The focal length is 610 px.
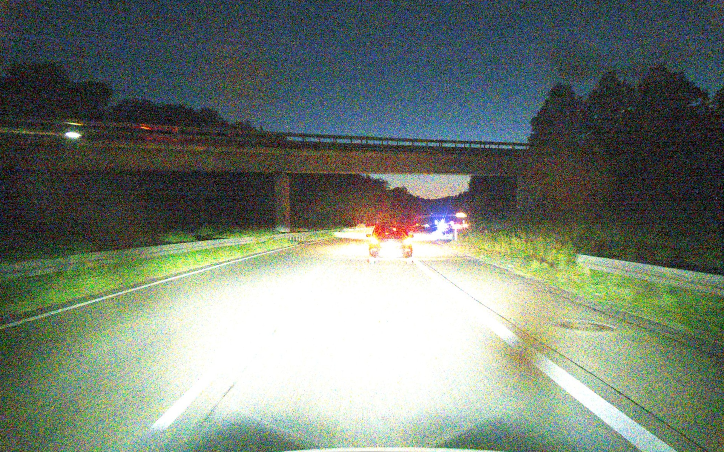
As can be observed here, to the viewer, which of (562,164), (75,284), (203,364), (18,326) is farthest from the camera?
(562,164)

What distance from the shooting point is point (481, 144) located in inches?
2020

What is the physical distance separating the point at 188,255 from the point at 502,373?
15.7 m

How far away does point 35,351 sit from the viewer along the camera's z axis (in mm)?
7046

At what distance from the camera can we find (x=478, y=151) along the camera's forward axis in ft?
168

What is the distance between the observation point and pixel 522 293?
13.7m

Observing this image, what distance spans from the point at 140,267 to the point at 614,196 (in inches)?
902

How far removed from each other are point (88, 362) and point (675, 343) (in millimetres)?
7260

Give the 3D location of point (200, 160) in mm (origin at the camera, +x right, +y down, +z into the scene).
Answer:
(-11281, -3970, 40958)

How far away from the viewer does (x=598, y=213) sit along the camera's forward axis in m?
27.2

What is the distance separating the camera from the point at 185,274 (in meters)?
17.2

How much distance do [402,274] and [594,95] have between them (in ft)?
185

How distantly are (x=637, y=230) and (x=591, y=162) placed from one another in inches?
548

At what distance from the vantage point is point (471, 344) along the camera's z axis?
7.80 meters

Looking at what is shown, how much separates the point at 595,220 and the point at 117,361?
1084 inches

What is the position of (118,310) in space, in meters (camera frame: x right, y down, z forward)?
(-4.22, 1.42, 10.29)

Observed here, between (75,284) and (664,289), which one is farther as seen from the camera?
(75,284)

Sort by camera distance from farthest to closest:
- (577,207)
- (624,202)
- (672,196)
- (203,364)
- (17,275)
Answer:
(577,207) → (624,202) → (672,196) → (17,275) → (203,364)

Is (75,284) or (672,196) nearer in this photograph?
(75,284)

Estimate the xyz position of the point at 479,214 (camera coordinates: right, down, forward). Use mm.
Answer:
(11766, -816, 64082)

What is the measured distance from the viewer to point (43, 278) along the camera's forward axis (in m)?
11.6

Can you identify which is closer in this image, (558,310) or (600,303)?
(558,310)

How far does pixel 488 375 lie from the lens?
625cm
